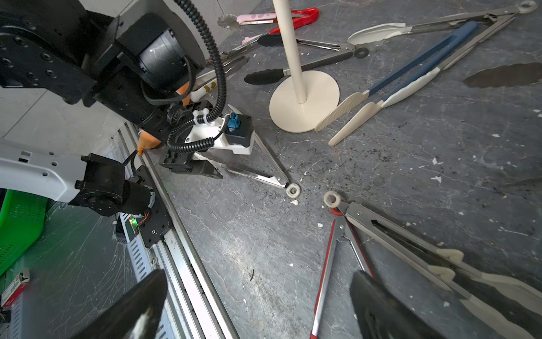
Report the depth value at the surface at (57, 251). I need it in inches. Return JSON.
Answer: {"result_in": 19.8}
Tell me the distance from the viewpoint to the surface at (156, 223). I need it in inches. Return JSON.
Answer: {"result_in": 16.0}
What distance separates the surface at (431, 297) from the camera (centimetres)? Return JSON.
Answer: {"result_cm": 22.3}
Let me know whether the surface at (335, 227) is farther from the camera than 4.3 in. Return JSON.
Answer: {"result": true}
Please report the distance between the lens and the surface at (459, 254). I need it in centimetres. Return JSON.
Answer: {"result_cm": 19.4}
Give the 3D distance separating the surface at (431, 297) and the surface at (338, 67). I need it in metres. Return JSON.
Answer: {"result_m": 0.372}
